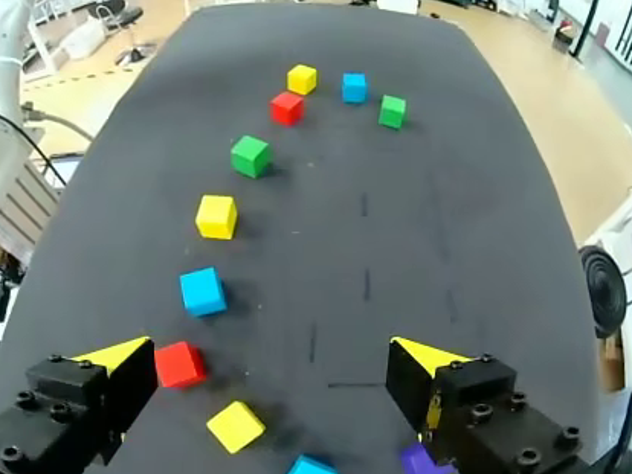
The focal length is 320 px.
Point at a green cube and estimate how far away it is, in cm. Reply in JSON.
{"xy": [251, 153], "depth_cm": 33.4}
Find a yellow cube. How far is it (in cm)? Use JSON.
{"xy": [234, 424], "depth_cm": 19.8}
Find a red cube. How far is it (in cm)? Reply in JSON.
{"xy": [179, 366], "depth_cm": 22.2}
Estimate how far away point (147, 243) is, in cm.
31.5
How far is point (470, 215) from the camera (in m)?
0.32
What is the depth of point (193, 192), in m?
0.35
